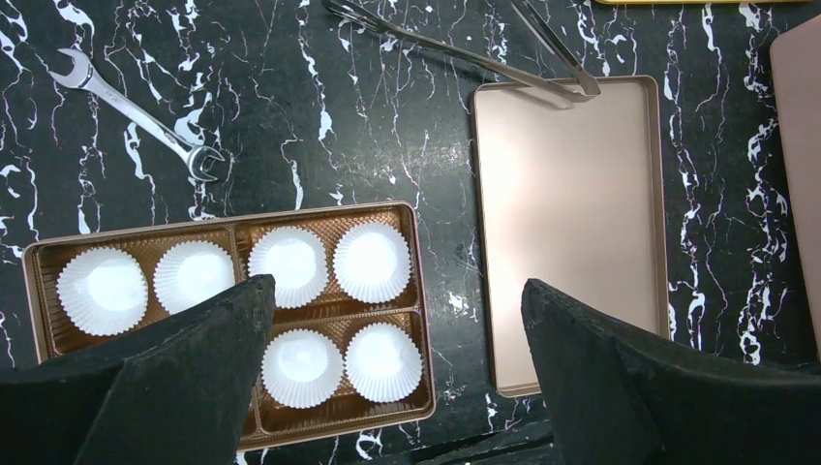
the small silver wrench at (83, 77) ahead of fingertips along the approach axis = 26.6cm
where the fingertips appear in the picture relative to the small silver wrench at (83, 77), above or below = below
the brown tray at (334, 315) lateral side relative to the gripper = left
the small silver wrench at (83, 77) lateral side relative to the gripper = left
